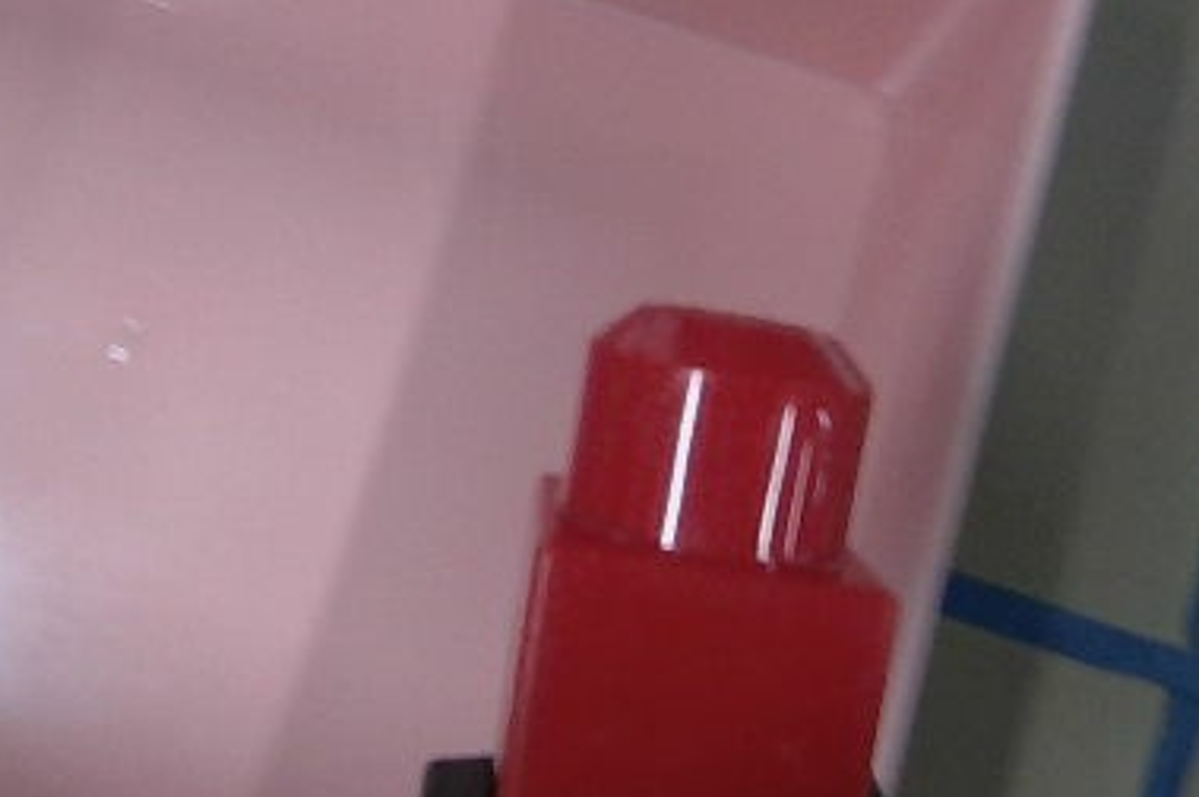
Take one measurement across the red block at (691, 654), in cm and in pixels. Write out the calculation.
Real span ~ 3.1 cm
Opposite edges: (527, 627), (880, 686)
Span in pixels = sqrt((880 - 527)**2 + (686 - 627)**2) = 358 px
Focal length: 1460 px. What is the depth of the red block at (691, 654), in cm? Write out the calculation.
Distance = focal length * real span / span in pixels = 1460 * 3.1 / 358 = 12.6 cm
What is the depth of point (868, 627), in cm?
12.8
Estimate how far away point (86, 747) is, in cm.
32.0
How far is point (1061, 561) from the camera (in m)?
0.329
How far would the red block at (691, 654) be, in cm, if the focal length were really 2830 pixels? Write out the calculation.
Distance = focal length * real span / span in pixels = 2830 * 3.1 / 358 = 24.5 cm
